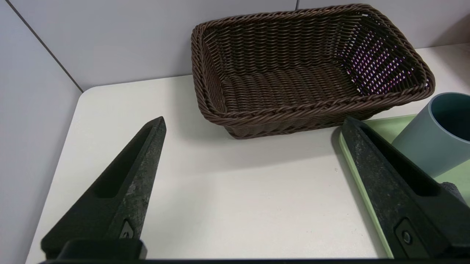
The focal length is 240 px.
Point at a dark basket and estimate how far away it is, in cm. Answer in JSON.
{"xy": [308, 69], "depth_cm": 43.5}
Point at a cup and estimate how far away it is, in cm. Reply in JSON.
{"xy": [437, 135], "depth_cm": 24.8}
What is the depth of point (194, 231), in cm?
29.6
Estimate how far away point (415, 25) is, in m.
0.425
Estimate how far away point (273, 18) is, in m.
0.367
